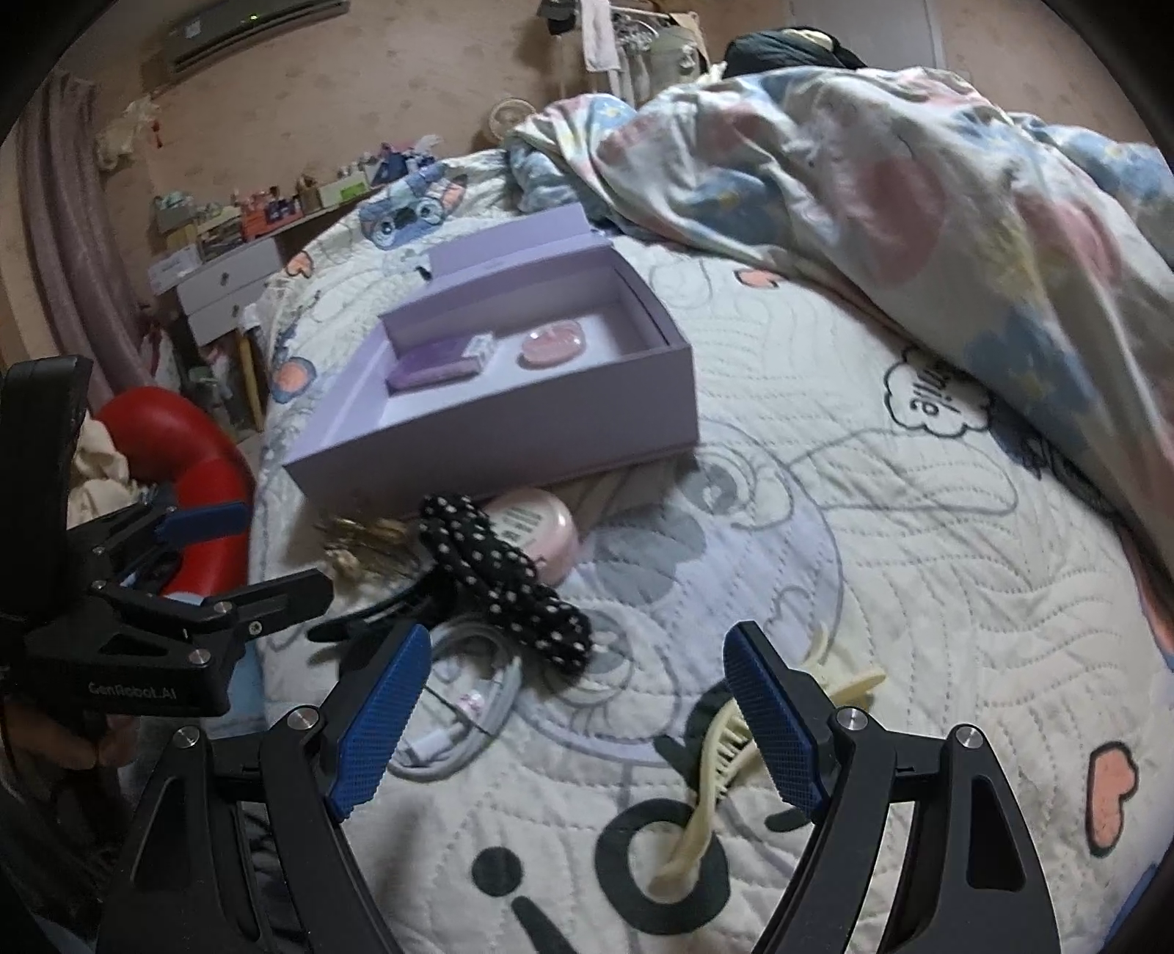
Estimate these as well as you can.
With y pointing up, when moving the mouse from the black dotted hair clip to the round pink compact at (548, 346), is the vertical offset positive or negative? -> Positive
If the black dotted hair clip and the round pink compact were lined up directly in front of the lens without changing how far each is from it, which would be at least partly hidden, the black dotted hair clip or the round pink compact? -> The round pink compact
If this photo were rotated 180 degrees, which would then sit nearer the bottom edge, the round pink compact or the black dotted hair clip? -> The round pink compact
